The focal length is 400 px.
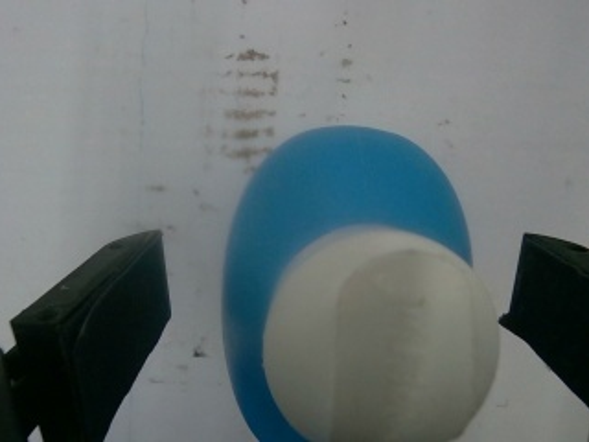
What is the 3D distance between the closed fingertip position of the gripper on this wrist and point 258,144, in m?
0.137

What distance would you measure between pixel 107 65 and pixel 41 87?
4.0cm

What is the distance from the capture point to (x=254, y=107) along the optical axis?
0.233 m

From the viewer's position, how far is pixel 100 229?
23.7cm

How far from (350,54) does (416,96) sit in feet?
0.152

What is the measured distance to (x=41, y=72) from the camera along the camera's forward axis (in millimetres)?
229

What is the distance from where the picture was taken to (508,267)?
0.247 metres

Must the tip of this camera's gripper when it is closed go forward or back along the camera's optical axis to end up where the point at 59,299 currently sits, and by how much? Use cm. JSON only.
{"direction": "back", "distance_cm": 4.6}

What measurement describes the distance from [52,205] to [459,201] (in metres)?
0.243

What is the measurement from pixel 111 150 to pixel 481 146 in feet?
0.721

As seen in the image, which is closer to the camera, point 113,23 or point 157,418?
point 113,23

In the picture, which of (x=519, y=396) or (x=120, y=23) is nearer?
(x=120, y=23)

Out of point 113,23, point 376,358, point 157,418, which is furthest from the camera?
point 157,418

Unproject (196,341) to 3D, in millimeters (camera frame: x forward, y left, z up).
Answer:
(244, 60, -74)

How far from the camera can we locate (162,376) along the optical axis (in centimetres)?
24.6

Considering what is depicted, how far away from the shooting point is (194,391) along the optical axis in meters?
0.247

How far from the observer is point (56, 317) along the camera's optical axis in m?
0.061

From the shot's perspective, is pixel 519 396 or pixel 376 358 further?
pixel 519 396

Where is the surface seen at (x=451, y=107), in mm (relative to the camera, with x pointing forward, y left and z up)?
(237, -94, 68)

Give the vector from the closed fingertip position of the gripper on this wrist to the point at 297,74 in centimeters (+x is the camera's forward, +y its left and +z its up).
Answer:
(11.9, 0.9, 9.3)

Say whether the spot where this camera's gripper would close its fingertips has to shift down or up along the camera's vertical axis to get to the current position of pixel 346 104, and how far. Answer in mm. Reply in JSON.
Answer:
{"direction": "up", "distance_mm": 76}

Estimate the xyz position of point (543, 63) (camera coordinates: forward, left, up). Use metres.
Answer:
(0.236, -0.149, 0.094)

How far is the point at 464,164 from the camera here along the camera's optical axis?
24.0cm

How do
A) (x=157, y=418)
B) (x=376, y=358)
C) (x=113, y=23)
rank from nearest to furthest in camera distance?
1. (x=376, y=358)
2. (x=113, y=23)
3. (x=157, y=418)

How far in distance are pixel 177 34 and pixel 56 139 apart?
0.093m

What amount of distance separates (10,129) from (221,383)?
0.195 meters

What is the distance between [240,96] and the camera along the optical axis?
0.763 feet
